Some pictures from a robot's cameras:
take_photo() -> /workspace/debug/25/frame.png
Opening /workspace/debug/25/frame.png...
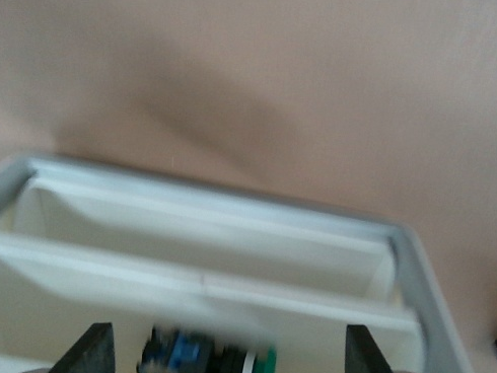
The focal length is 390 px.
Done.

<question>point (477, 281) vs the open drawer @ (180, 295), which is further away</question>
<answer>point (477, 281)</answer>
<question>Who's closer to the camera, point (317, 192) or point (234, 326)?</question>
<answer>point (234, 326)</answer>
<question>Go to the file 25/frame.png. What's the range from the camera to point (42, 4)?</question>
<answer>232 mm</answer>
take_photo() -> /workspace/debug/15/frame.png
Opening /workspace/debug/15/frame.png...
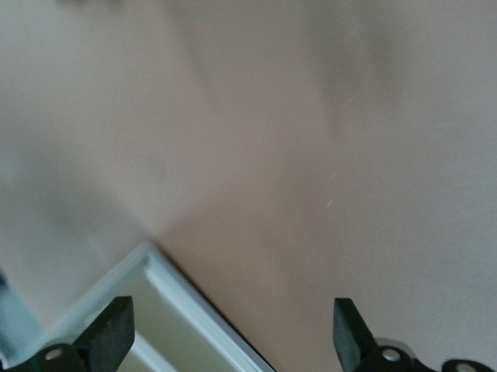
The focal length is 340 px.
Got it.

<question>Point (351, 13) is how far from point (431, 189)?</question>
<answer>128 mm</answer>
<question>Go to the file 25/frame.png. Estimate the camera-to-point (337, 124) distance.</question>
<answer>245 mm</answer>
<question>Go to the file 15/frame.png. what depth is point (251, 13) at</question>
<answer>234 mm</answer>
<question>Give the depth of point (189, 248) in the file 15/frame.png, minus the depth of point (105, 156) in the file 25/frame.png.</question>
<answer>99 mm</answer>
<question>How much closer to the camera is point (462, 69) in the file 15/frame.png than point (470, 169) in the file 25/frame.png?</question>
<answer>55 mm</answer>
